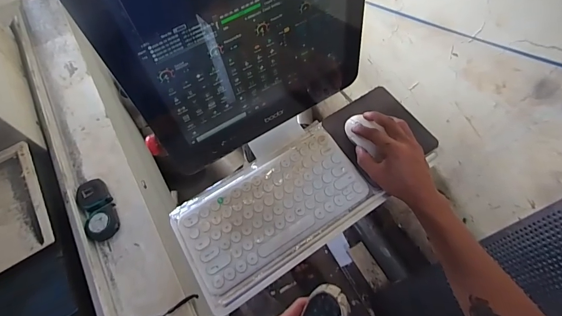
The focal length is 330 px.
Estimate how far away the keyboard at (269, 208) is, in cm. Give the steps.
Edge pixels: (195, 277), (353, 164)
Actual size: about 30.5 cm
Apparent size = sqrt((353 - 195)^2 + (277 - 164)^2) = 194 px
Depth = focal length * actual size / apparent size = 330 * 30.5 / 194 = 51.9 cm
